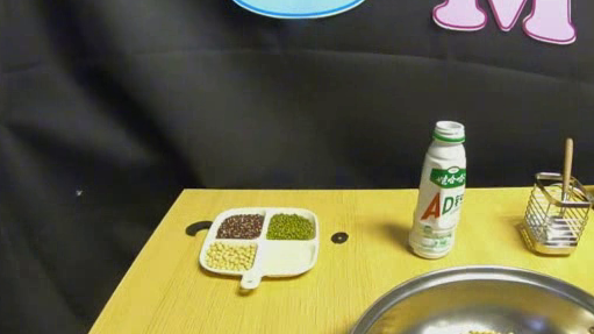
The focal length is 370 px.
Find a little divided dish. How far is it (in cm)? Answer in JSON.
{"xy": [263, 237], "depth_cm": 50.6}
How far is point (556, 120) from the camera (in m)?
0.708
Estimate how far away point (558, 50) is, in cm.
63.8
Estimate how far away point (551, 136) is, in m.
0.724
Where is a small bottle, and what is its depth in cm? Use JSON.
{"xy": [443, 171], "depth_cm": 43.2}
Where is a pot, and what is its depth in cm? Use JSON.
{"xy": [464, 299], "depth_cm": 34.2}
